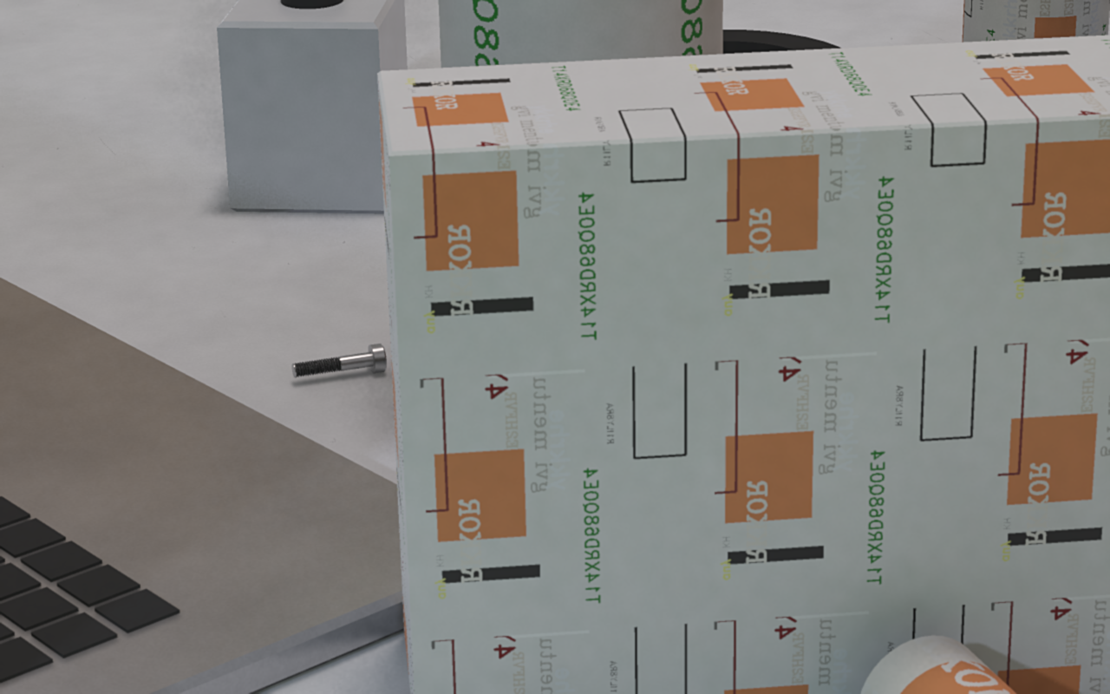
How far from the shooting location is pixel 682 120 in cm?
59.1

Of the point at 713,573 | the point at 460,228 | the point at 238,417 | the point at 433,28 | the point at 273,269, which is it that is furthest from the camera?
the point at 433,28

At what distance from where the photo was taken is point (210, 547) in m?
0.716

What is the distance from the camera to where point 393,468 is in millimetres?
787

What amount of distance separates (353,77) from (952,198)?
42.1 centimetres

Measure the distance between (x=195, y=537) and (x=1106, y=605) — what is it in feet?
0.816

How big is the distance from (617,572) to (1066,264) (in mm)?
127

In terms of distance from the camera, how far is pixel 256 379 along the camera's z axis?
0.852 metres

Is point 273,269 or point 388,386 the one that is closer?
point 388,386

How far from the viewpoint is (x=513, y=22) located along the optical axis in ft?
2.534

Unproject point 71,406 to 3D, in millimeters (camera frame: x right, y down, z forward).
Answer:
(-149, 18, 805)

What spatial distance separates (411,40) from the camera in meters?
1.213

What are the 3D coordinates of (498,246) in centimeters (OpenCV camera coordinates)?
(-1.3, -2.2, 58.5)

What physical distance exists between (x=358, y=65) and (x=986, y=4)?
10.73 inches

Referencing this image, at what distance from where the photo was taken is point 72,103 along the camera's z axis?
113.3cm

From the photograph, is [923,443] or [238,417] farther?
[238,417]

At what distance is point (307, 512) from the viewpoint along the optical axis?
735 mm
